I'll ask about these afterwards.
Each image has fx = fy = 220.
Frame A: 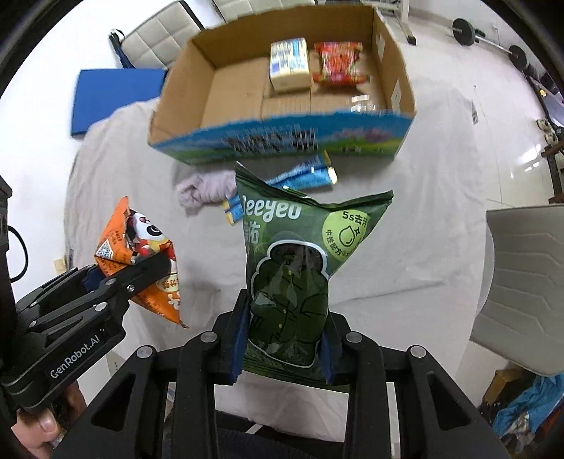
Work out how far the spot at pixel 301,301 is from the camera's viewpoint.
81 mm.

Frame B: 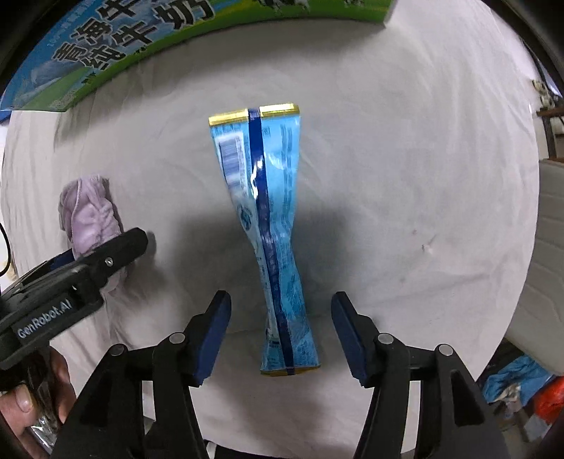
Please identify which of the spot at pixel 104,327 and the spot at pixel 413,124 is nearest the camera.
The spot at pixel 413,124.

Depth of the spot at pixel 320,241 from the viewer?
106 mm.

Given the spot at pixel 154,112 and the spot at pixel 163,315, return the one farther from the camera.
The spot at pixel 163,315.

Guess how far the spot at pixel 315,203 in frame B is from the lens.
104 mm.

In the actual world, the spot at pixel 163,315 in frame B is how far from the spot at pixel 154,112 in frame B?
138 mm.

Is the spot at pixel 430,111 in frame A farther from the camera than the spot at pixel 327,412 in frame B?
Yes.

